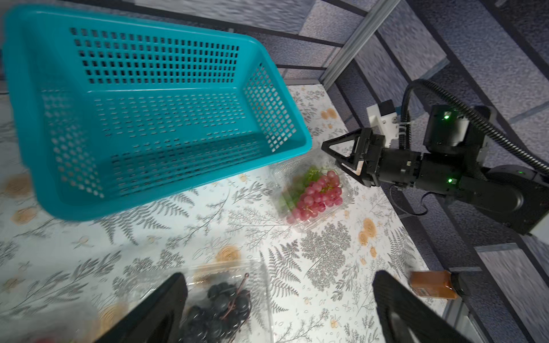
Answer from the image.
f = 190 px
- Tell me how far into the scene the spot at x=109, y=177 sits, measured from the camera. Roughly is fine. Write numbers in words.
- Twenty-eight centimetres.
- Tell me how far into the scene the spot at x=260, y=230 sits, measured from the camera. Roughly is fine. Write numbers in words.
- Thirty-six centimetres.
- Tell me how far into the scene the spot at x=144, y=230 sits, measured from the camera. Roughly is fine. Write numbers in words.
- Twenty-eight centimetres.
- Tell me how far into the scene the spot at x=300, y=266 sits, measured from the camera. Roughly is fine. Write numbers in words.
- Thirty-seven centimetres.
